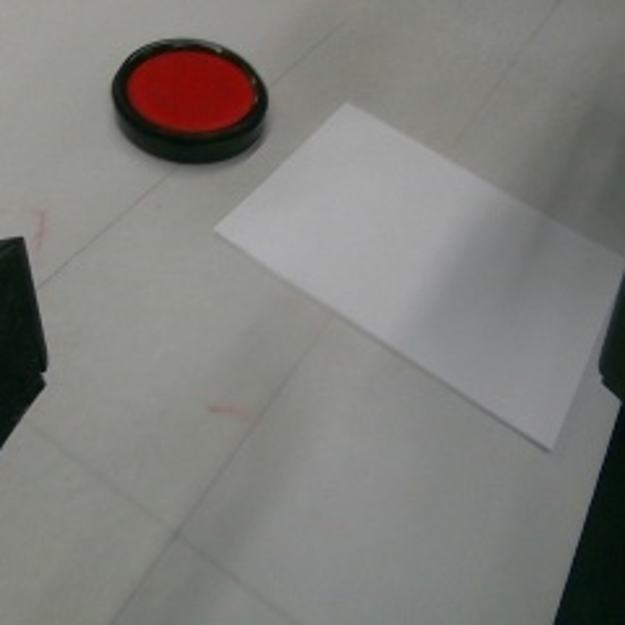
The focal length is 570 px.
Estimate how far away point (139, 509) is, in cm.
16.8
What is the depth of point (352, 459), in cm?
18.6
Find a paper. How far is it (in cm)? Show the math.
Location: (436, 261)
Edges: (286, 163), (589, 356)
Apparent size = sqrt((589 - 286)**2 + (356 - 163)**2) = 359 px
Actual size ~ 14.8 cm
Distance = focal length * actual size / apparent size = 570 * 14.8 / 359 = 23.5 cm
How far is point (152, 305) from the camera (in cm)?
20.5
